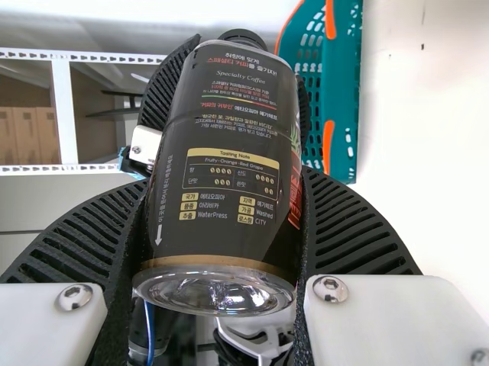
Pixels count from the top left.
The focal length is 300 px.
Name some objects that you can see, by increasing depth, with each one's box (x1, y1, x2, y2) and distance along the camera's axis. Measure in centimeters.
- teal plastic basket: [275, 0, 363, 184]; 68.0 cm
- white metal shelf: [0, 47, 166, 176]; 95.9 cm
- cardboard box: [0, 108, 18, 165]; 101.5 cm
- cardboard box: [11, 108, 40, 165]; 101.7 cm
- cardboard box: [36, 108, 60, 165]; 102.3 cm

